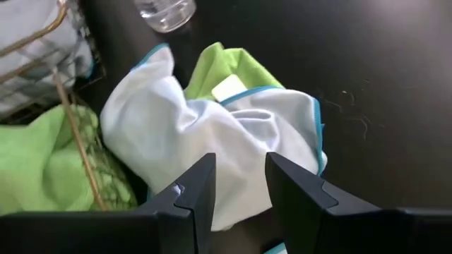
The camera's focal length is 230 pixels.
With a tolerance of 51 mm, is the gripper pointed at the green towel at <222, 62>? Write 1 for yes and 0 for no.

1

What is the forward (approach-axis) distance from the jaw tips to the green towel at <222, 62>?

It's 17.9 cm.

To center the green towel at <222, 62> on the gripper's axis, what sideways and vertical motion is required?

You'd move 1.4 cm to the left and 3.2 cm up.

